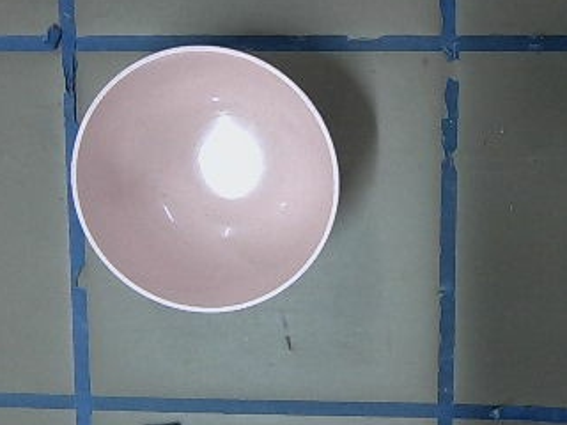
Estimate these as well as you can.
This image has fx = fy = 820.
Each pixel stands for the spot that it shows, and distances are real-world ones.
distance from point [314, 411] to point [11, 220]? 233 mm
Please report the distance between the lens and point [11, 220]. 556 mm
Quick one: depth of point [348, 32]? 497 mm
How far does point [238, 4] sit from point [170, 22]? 44 mm
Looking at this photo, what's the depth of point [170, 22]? 512 mm
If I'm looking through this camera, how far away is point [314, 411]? 552 mm
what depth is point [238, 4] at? 504 mm
